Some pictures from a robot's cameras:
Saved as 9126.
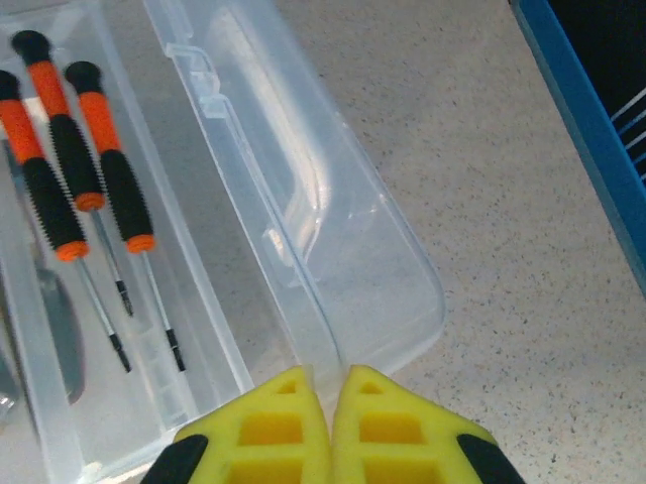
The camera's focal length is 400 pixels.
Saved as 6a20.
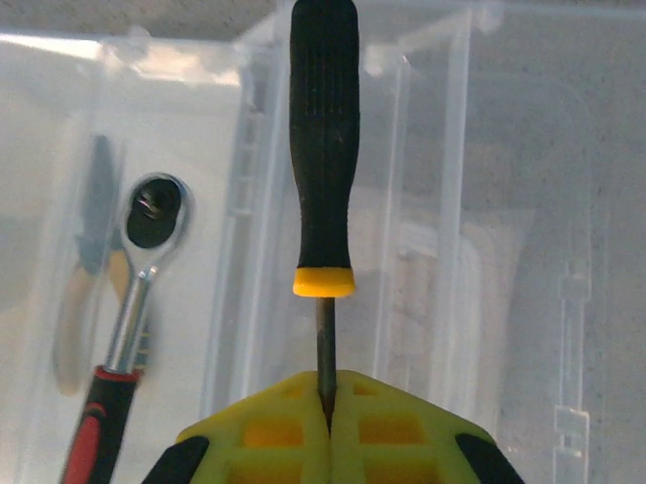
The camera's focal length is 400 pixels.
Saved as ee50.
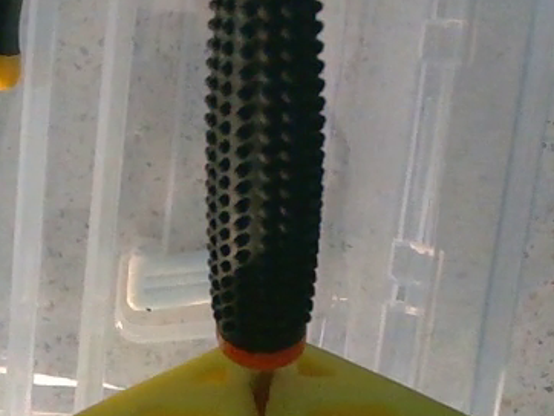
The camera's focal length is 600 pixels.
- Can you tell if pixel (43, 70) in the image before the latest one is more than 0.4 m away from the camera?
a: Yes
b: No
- b: No
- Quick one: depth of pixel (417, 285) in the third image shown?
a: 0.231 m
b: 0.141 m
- a: 0.231 m
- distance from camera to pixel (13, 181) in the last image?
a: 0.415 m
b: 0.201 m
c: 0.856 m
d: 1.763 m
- b: 0.201 m
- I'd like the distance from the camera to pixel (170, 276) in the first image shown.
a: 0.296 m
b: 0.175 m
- a: 0.296 m
